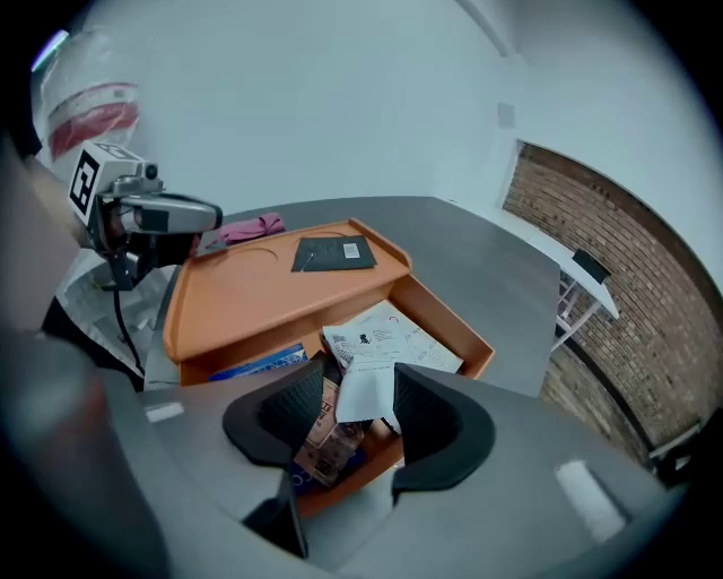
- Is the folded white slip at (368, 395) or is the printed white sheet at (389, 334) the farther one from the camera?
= printed white sheet
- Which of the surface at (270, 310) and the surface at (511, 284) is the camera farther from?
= surface at (511, 284)
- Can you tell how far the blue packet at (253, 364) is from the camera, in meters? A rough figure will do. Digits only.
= 0.14
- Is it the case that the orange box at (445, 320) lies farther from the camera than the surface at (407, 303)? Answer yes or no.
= No.
